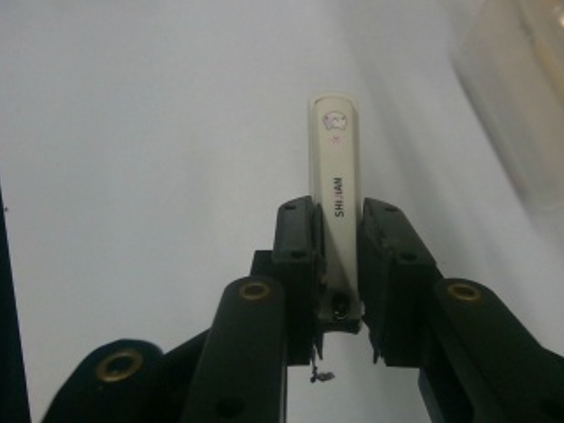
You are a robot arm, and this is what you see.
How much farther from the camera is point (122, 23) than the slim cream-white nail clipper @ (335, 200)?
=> approximately 0.171 m
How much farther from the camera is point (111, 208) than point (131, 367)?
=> approximately 0.170 m
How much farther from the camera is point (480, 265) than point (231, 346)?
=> approximately 0.163 m
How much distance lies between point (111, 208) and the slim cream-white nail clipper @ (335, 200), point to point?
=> approximately 0.178 m
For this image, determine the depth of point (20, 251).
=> approximately 0.222 m
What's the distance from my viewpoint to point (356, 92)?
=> approximately 0.250 m
